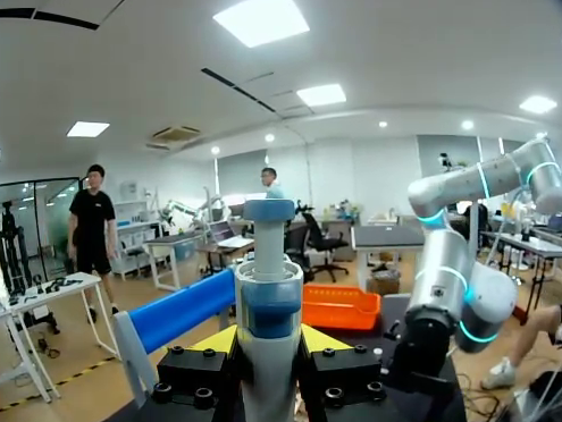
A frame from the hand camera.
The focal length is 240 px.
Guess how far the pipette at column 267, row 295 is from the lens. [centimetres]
8 cm.
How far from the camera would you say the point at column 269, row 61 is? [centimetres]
222 cm.
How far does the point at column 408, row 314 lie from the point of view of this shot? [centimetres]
29 cm.
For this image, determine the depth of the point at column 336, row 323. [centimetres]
68 cm.
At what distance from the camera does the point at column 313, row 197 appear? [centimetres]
550 cm.
